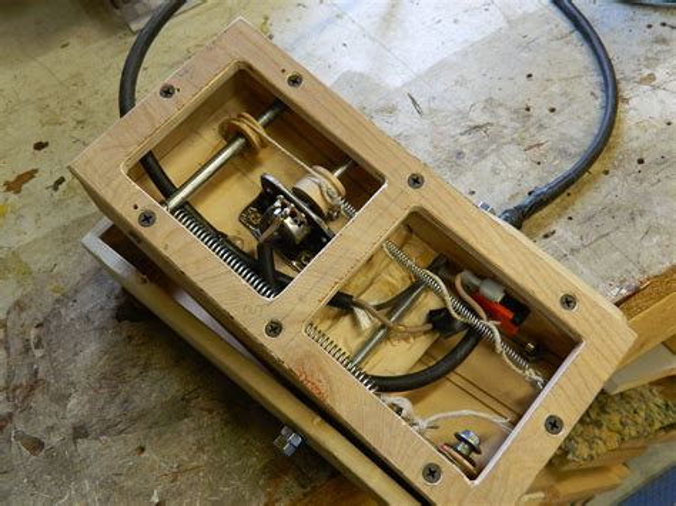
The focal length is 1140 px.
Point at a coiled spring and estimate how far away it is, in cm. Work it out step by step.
Position in the image: (455, 304)
Edge pixels: (341, 203), (544, 384)
Size in pixels = √((544 − 341)² + (384 − 203)²) = 272 px
True size ≈ 14.0 cm
Distance from the camera = focal length × true size / size in pixels = 1140 × 14.0 / 272 = 58.7 cm
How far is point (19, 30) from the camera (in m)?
0.77
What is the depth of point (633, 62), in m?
0.77
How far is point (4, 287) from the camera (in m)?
0.69
